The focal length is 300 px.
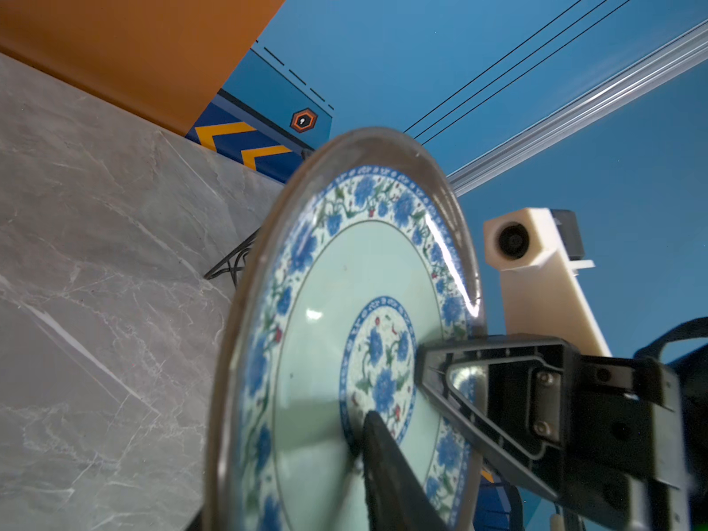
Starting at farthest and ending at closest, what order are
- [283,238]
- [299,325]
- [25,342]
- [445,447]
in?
[25,342] > [445,447] > [299,325] > [283,238]

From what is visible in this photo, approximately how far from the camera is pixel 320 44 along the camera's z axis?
37.5 cm

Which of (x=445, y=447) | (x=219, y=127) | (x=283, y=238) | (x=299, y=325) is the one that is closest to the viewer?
(x=283, y=238)

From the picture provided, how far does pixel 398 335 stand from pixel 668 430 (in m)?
0.116

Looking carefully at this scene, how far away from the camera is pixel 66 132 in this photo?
10.31 inches

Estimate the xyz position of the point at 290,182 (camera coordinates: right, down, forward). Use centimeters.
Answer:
(-1.5, -1.8, 6.8)

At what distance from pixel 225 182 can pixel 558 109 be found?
2.293 ft

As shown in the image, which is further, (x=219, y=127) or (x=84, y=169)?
(x=219, y=127)

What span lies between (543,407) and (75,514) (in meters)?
0.298

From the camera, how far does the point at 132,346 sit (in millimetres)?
247

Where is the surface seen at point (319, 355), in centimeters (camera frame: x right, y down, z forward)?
(-1.1, 2.6, 9.1)

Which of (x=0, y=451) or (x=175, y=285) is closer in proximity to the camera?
(x=0, y=451)

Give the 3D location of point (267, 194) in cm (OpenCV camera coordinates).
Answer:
(-15.3, -11.5, 49.9)

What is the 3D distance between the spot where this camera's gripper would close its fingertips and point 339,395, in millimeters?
13

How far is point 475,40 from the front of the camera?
0.458 meters

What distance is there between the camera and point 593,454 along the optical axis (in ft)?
0.486

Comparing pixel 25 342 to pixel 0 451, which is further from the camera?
pixel 25 342

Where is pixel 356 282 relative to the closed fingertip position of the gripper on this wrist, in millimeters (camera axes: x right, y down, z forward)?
(14, -44, 11)

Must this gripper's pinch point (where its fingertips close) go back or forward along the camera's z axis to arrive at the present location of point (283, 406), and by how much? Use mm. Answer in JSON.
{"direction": "back", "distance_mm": 17}

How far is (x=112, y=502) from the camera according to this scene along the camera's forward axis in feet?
0.661

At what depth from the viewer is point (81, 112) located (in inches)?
11.04

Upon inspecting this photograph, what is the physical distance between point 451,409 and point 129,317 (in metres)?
0.276

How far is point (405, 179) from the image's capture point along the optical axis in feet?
0.394

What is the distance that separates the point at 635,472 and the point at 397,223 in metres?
0.134

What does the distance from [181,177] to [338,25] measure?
0.266m

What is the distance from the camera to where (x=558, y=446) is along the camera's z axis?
5.78 inches

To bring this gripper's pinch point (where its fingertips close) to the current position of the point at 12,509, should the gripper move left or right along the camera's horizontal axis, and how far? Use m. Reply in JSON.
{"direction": "left", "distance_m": 0.199}
